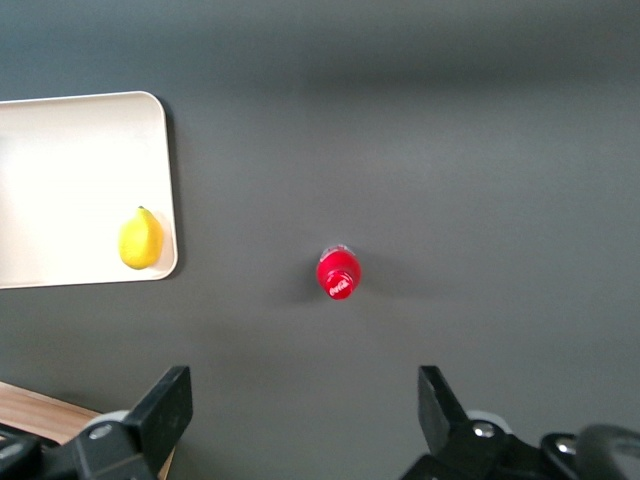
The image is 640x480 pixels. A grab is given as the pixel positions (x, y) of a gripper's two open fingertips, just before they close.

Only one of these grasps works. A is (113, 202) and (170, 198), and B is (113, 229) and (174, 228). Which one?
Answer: B

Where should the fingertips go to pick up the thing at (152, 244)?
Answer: [[115, 243], [173, 239]]

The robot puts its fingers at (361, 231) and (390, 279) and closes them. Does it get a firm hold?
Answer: No

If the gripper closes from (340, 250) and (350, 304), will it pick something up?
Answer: Yes

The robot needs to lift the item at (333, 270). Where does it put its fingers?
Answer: [[325, 254], [355, 301]]

